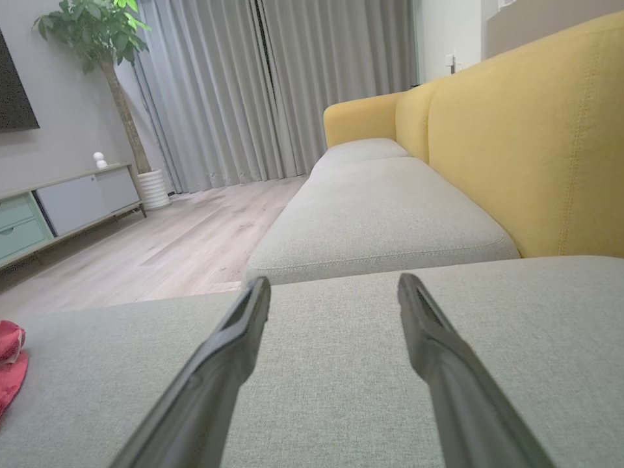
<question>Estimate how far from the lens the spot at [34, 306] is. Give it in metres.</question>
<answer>1.5</answer>
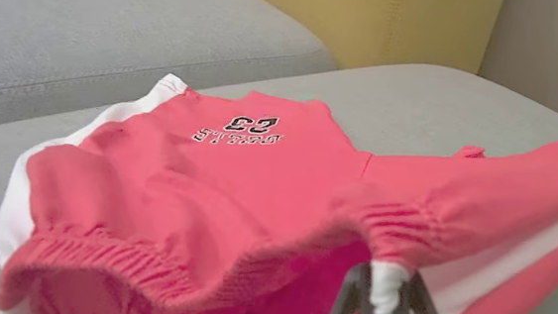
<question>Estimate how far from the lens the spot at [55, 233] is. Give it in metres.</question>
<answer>0.2</answer>
